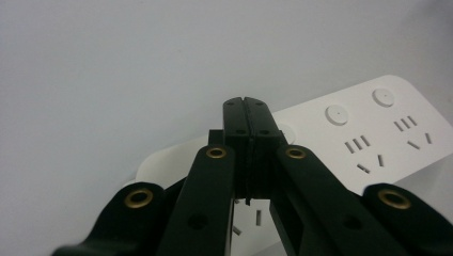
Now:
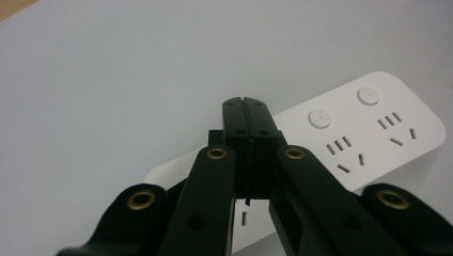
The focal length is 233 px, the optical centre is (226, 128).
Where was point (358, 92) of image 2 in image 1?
[374, 92]
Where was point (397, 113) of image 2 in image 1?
[412, 117]
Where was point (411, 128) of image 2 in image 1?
[427, 133]
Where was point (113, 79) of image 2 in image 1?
[103, 55]
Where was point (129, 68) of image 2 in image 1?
[123, 46]
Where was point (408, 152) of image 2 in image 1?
[426, 156]
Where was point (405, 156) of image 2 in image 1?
[423, 160]
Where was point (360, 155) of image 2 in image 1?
[379, 155]
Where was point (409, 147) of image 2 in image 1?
[426, 151]
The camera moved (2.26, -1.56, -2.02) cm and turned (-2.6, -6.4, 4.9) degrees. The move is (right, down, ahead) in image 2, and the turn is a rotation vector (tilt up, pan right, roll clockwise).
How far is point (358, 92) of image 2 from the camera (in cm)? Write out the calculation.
Match in image 1: (374, 92)
Lens distortion: small
With the camera's turn undone = (374, 92) rotated by (2.6, 6.4, -4.9) degrees = (411, 63)
Disparity in x = 411 - 358 = 53 px
Pixels from centre = 411 - 226 = 185 px
Depth = (focal length × move right - pixels from centre × move ahead) / disparity = (233 × 2.26 - 185 × (-2.02)) / 53 = (526.58 - (-373.7)) / 53 = 900.28 / 53 = 17.0 cm
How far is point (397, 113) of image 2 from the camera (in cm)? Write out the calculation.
Match in image 1: (412, 117)
Lens distortion: small
With the camera's turn undone = (412, 117) rotated by (2.6, 6.4, -4.9) degrees = (458, 86)
Disparity in x = 458 - 397 = 61 px
Pixels from centre = 458 - 226 = 232 px
Depth = (focal length × move right - pixels from centre × move ahead) / disparity = (233 × 2.26 - 232 × (-2.02)) / 61 = (526.58 - (-468.64)) / 61 = 995.22 / 61 = 16.3 cm
